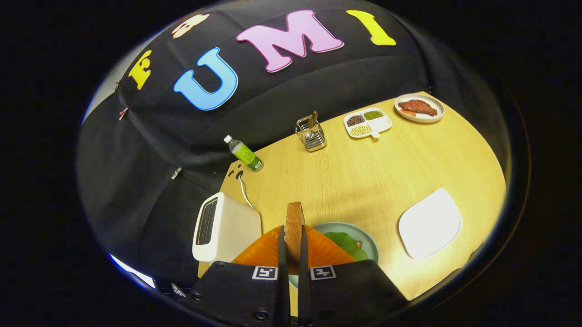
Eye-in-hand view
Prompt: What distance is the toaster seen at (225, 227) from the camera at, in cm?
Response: About 27.0 centimeters

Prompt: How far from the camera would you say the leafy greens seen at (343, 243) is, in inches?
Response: About 9.4 inches

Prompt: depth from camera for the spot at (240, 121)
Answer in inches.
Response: About 25.6 inches

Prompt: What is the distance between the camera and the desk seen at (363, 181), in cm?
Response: About 34.3 centimeters

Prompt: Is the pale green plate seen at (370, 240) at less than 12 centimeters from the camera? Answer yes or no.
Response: No

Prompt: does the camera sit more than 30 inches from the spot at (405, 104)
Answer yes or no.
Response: No

